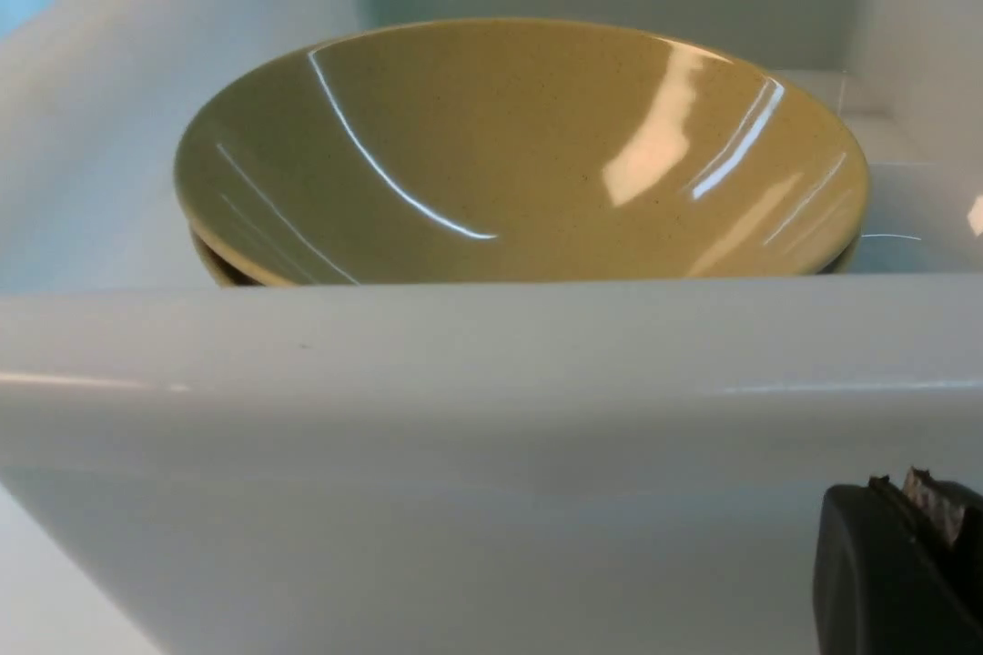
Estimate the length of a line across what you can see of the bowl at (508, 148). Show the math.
Real size: about 22.6 cm
Opposite edges: (176, 155), (857, 145)
Size in the image = sqrt((857 - 176)^2 + (155 - 145)^2) = 681 px
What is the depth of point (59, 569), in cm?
24.6
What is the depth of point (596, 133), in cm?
37.4
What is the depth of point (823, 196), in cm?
28.6
